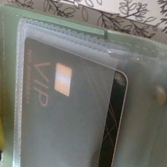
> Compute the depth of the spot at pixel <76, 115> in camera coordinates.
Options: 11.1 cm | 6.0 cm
11.1 cm
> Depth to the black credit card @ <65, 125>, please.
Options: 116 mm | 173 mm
116 mm
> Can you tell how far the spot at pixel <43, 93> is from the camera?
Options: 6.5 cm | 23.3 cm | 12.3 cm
12.3 cm
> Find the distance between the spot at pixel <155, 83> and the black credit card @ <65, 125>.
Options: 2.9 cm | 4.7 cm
4.7 cm
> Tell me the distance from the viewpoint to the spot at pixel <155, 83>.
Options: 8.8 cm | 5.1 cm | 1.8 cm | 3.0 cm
8.8 cm
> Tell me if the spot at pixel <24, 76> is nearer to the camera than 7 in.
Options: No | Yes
Yes
